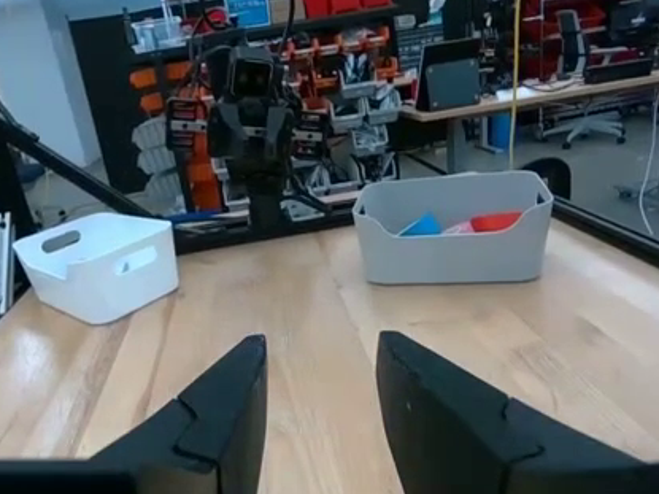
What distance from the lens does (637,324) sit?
17.48 inches

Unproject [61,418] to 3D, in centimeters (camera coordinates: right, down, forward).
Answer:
(-22.3, 14.3, 39.9)

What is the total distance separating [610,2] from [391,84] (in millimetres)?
3664

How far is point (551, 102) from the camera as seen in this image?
242.9 cm

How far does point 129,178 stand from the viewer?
457.2 centimetres

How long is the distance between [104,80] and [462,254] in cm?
457.2

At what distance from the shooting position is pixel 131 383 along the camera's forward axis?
1.438 feet

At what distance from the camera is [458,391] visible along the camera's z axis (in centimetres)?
7.8

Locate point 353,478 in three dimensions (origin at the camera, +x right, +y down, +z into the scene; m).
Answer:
(0.014, 0.143, 0.315)

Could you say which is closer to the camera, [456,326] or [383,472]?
[383,472]

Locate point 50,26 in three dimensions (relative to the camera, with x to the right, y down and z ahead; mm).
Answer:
(-2513, -1990, 4413)

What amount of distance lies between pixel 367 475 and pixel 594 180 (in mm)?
3877

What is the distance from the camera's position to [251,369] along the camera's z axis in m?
0.08

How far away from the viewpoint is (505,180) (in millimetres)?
631

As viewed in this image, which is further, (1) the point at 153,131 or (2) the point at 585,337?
(1) the point at 153,131

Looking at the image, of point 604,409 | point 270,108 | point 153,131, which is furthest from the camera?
point 153,131

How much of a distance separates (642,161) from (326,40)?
2.82 metres

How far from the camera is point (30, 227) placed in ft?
2.29

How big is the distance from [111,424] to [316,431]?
16.5 cm

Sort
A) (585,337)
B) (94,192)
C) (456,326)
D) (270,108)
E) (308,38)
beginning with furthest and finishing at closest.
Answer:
1. (308,38)
2. (94,192)
3. (270,108)
4. (456,326)
5. (585,337)

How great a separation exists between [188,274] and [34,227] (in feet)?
0.81

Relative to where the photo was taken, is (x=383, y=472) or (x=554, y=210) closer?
(x=383, y=472)

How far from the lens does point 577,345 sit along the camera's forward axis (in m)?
0.43
